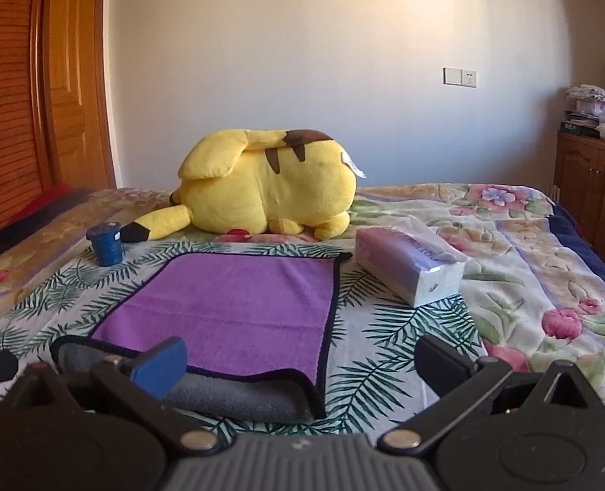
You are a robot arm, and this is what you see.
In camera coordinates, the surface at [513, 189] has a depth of 0.85 metres.
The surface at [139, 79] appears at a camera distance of 1.58 metres.
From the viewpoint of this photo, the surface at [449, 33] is 1.29 metres away.
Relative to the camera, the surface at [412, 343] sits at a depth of 0.35 metres.
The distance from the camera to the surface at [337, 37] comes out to 1.39 metres.
